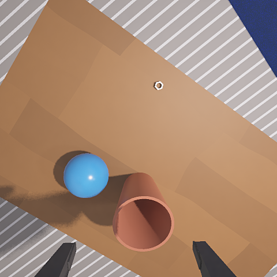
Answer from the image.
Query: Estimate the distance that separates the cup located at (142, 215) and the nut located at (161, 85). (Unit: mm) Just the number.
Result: 171
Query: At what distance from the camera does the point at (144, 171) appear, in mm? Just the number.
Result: 346
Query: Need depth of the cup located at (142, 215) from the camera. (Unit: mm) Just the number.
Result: 322
